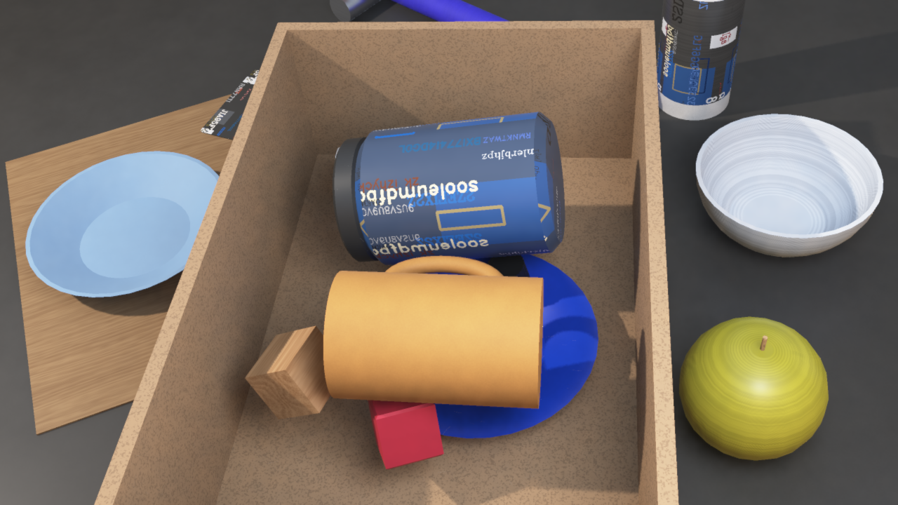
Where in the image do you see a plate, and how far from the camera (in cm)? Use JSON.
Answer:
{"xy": [121, 224], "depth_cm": 73.1}

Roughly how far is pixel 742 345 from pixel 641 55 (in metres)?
0.21

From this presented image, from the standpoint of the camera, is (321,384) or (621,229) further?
(621,229)

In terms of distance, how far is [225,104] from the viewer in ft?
2.70

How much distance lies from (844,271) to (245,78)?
50.9 centimetres

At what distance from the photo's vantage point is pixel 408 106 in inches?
28.37

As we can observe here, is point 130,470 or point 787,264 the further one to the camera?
point 787,264

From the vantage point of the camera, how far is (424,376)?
1.641ft

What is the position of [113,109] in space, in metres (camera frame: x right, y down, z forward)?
(-0.287, -0.123, 0.835)

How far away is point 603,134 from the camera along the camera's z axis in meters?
0.72

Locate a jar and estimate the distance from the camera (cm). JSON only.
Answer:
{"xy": [451, 190], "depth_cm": 57.9}

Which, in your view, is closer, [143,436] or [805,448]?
[143,436]

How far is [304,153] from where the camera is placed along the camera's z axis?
0.73 m

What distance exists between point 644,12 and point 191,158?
412 mm

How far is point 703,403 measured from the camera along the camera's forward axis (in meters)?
0.53

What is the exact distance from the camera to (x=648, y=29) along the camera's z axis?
0.65 meters

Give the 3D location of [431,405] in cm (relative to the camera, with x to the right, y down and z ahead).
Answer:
(-1.0, 8.3, 53.0)

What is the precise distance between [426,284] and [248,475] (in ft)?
0.56

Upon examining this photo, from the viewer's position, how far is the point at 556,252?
2.224ft
